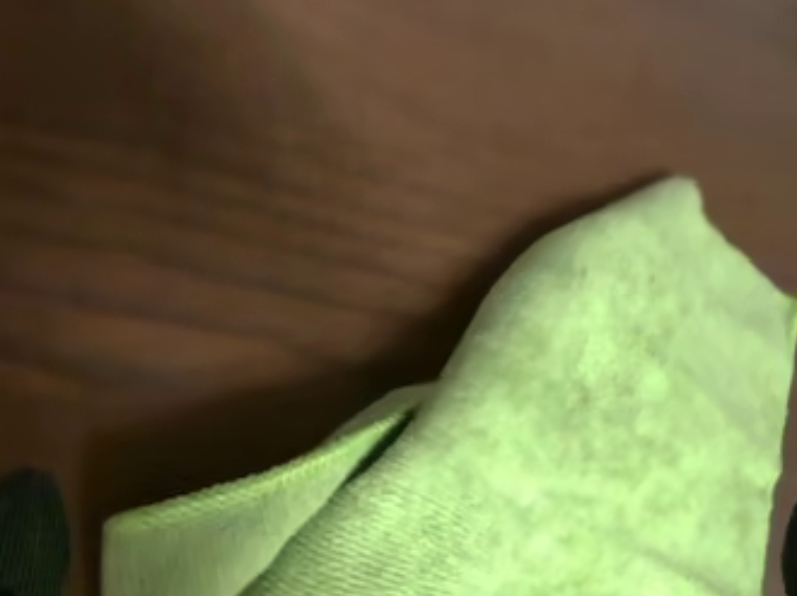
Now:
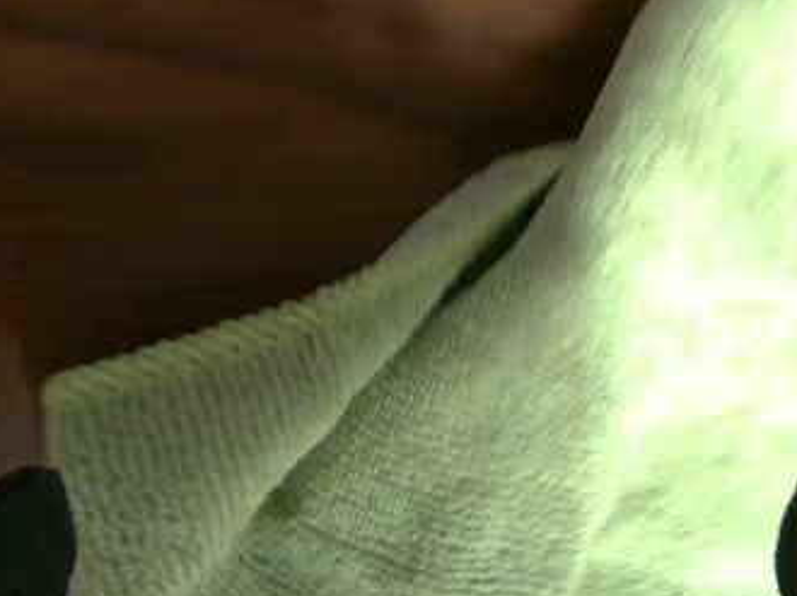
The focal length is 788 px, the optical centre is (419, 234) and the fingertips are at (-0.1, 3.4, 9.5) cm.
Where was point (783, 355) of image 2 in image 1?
[606, 538]
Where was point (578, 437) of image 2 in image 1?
[438, 581]
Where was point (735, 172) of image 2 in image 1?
[550, 401]
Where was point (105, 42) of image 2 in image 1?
[147, 315]
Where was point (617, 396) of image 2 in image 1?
[468, 555]
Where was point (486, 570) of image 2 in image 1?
out of view
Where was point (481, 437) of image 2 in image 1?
[369, 572]
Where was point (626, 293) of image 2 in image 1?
[471, 481]
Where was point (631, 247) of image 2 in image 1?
[471, 449]
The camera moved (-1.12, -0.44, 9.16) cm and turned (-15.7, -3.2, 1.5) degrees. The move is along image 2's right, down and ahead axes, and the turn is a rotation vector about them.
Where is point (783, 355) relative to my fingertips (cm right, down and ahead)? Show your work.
In image 1: (606, 538)
Lens distortion: small
Without the rotation = (606, 538) rotated by (15.7, 3.2, -1.5) degrees = (645, 306)
Disparity in x = 645 - 783 = -138 px
Pixels from centre = 645 - 419 = 226 px
Depth = (focal length * move right - pixels from centre * move ahead) / disparity = (788 * (-1.12) - 226 * 9.16) / (-138) = (-882.56 - 2070.16) / (-138) = -2952.72 / (-138) = 21.4 cm
Right of the camera = (x - centre x) * depth / focal length = (783 - 419) * 21.4 / 788 = 9.9 cm
Down from the camera = (y - centre y) * depth / focal length = (355 - 234) * 21.4 / 788 = 3.3 cm
Offset = (right, down, depth) - fingertips = (9.9, 3.3, 21.4) - (-0.1, 3.4, 9.5) = (10.0, -0.1, 11.9) cm
Between the fingers? no
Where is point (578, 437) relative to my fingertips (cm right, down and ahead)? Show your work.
In image 1: (438, 581)
Lens distortion: small
Without the rotation = (438, 581) rotated by (15.7, 3.2, -1.5) degrees = (485, 345)
Disparity in x = 485 - 578 = -93 px
Pixels from centre = 485 - 419 = 66 px
Depth = (focal length * move right - pixels from centre * move ahead) / disparity = (788 * (-1.12) - 66 * 9.16) / (-93) = (-882.56 - 604.56) / (-93) = -1487.12 / (-93) = 16.0 cm
Right of the camera = (x - centre x) * depth / focal length = (578 - 419) * 16.0 / 788 = 3.2 cm
Down from the camera = (y - centre y) * depth / focal length = (437 - 234) * 16.0 / 788 = 4.1 cm
Offset = (right, down, depth) - fingertips = (3.2, 4.1, 16.0) - (-0.1, 3.4, 9.5) = (3.3, 0.7, 6.5) cm
Between the fingers? no
